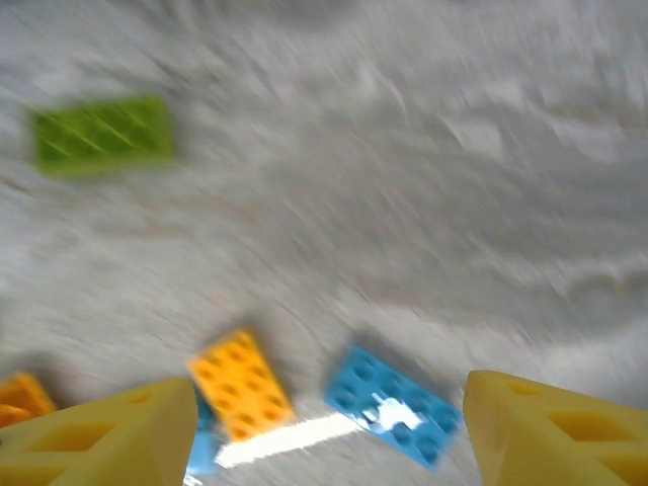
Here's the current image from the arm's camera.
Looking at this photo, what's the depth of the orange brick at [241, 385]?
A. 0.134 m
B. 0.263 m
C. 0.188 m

C

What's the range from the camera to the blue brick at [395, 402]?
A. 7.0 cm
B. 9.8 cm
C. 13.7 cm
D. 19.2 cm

D

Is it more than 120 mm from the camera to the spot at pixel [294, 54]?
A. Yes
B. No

A

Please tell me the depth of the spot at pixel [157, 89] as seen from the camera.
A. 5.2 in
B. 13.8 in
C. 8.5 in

C

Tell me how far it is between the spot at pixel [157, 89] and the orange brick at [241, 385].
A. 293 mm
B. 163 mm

B

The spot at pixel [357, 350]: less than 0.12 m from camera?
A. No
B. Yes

A

